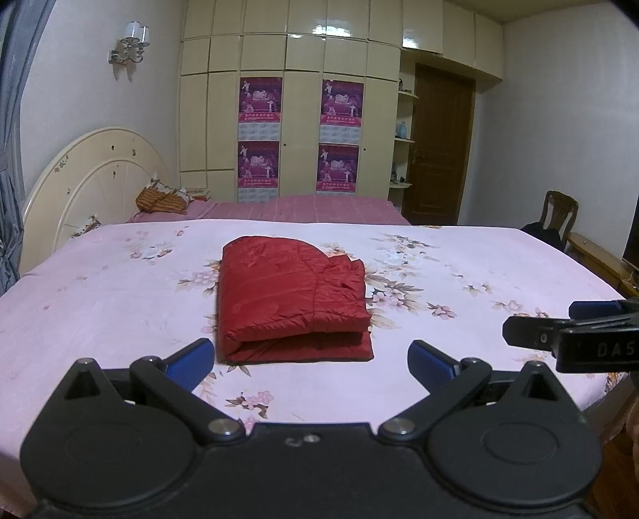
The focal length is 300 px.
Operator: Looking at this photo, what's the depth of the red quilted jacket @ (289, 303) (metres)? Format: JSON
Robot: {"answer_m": 0.377}
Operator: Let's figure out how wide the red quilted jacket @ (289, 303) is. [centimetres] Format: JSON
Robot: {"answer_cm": 21.1}
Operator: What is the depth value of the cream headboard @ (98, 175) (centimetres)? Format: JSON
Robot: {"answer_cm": 121.2}
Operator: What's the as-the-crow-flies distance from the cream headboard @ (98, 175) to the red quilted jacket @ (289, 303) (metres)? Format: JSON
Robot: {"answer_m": 1.487}
